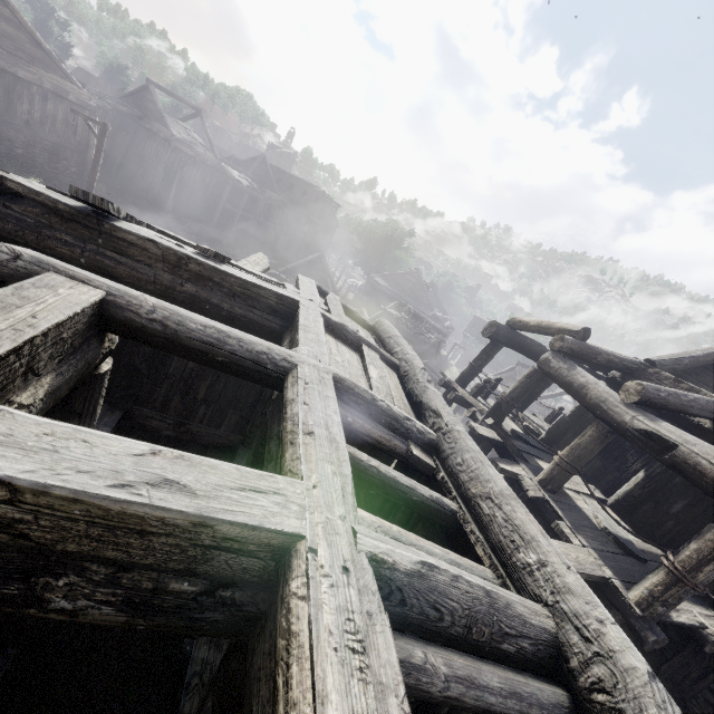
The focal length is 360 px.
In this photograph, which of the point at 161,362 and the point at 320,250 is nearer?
the point at 161,362

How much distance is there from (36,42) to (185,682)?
90.7ft

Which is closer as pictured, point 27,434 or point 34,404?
point 27,434

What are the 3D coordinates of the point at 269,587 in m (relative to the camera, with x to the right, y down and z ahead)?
(-0.47, 1.23, 1.91)

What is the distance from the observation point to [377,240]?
5550 centimetres

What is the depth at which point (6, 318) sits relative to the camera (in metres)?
2.17

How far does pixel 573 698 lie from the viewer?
2305mm

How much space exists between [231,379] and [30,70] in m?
23.9

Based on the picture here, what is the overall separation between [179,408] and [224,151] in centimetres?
7797

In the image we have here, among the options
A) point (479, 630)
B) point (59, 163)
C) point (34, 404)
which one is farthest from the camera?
point (59, 163)

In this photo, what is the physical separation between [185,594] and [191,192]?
127 ft

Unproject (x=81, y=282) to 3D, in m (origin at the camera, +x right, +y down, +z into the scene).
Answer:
(-2.31, -0.62, 3.00)

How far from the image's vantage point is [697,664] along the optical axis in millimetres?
5676

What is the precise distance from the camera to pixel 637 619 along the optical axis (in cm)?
486

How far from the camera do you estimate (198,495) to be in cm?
171

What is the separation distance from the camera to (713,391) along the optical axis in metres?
9.55

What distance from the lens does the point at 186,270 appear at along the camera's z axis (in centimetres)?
538

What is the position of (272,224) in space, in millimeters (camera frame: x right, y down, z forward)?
(-9917, -15565, 42031)

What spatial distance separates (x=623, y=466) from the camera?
7969 millimetres

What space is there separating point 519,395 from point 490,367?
37.5 m

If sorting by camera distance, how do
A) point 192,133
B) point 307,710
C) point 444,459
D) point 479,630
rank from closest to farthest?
1. point 307,710
2. point 479,630
3. point 444,459
4. point 192,133

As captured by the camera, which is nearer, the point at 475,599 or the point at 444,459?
the point at 475,599

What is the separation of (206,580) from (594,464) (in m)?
9.45
